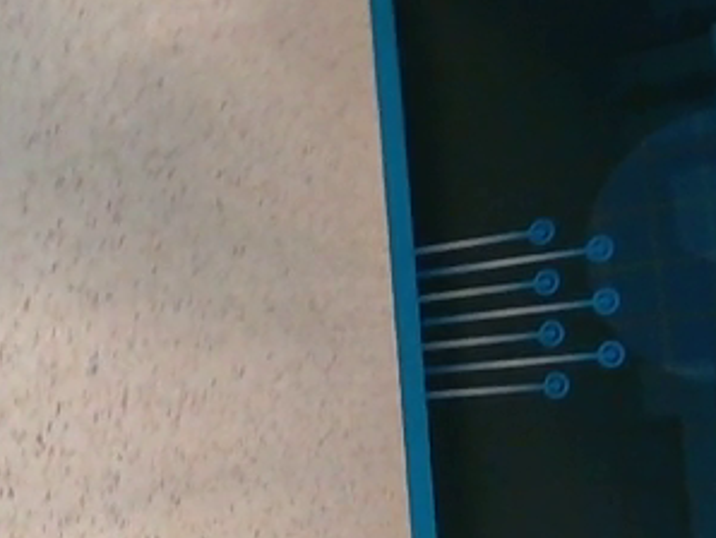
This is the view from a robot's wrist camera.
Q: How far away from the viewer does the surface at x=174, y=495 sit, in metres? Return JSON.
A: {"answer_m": 0.415}
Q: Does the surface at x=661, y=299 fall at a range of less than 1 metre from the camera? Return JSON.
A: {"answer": true}
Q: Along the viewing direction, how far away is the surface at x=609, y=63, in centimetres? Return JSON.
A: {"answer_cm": 69.8}
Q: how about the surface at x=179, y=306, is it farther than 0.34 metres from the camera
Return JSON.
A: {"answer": true}
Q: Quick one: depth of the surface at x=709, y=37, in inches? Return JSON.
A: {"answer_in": 26.4}
